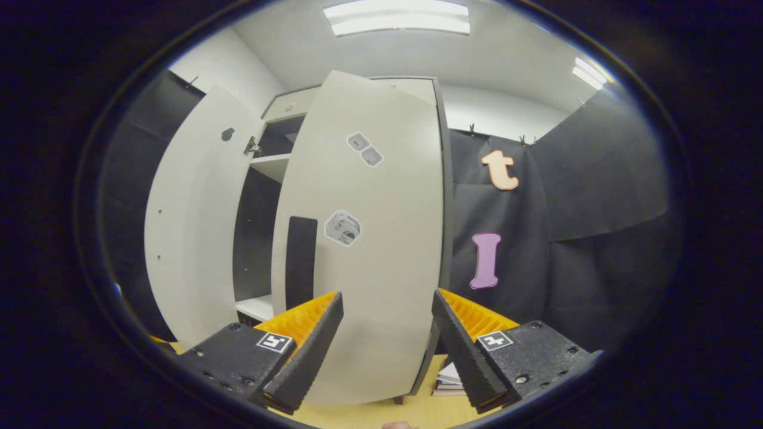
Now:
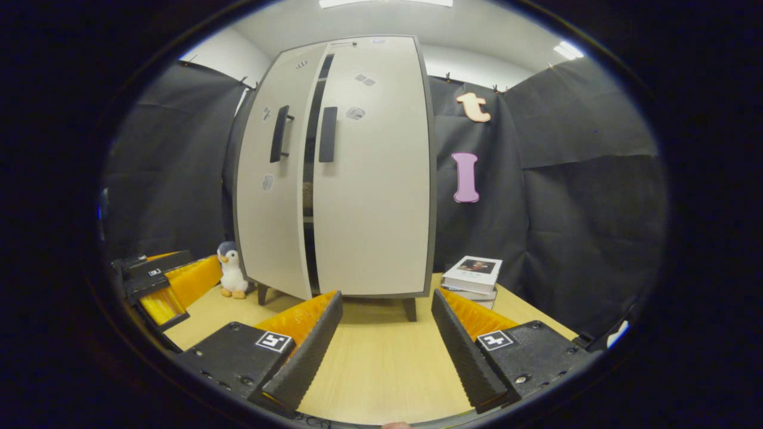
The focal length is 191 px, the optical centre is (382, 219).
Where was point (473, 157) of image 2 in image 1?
[496, 238]
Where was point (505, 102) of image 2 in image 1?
[534, 158]
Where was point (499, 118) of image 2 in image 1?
[527, 181]
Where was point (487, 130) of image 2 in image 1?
[514, 199]
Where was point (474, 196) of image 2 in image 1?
[493, 281]
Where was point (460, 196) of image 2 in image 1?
[477, 282]
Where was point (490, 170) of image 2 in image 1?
[514, 248]
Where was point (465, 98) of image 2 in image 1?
[491, 158]
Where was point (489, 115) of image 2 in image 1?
[516, 180]
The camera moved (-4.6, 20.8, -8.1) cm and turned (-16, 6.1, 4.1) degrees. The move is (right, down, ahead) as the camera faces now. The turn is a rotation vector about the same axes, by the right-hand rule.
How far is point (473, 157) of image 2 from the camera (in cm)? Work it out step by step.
Match in image 1: (496, 238)
Lens distortion: too large to triangulate
Estimated depth ≈ 90.1 cm
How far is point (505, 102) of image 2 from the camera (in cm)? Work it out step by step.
Match in image 1: (534, 158)
Lens distortion: too large to triangulate
Estimated depth ≈ 86.2 cm
